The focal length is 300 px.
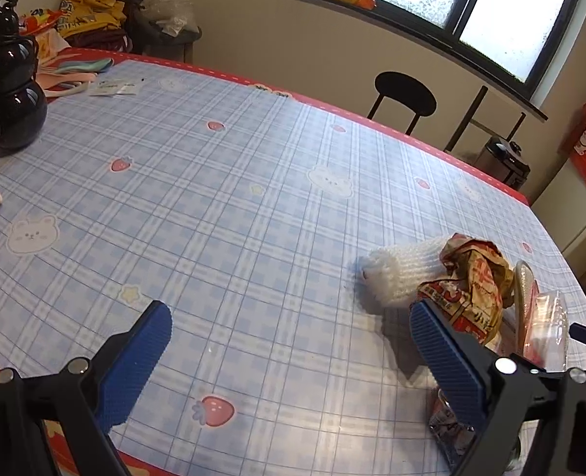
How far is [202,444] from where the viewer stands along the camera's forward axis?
6.71 inches

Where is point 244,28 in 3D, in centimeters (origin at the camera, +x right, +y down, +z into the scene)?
(-20.9, -89.2, 104.1)

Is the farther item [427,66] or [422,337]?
[427,66]

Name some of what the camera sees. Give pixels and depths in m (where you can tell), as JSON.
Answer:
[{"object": "black gourd-shaped bottle", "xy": [12, 75]}, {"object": "paper bag", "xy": [472, 279], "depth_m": 0.233}, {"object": "white foam net sleeve", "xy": [399, 269]}, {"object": "rice cooker", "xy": [501, 157], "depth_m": 1.099}, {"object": "black stool", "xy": [404, 94], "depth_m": 0.958}]

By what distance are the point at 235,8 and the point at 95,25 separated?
2.090ft

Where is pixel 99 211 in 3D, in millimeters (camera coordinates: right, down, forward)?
(-204, -25, 267)

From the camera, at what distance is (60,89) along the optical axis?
0.384 meters

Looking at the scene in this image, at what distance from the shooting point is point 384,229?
375mm

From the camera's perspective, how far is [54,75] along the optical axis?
1.264 ft

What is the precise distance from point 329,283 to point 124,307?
0.639 ft

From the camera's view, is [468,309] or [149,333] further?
[468,309]

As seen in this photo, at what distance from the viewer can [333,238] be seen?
1.107ft

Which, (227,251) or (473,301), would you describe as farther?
(227,251)

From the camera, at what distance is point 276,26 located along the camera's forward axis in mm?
1038

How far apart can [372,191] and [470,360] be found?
370 mm

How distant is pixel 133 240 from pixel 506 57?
6.221 ft

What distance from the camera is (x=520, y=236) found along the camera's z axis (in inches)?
19.23

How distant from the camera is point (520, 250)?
0.451 meters
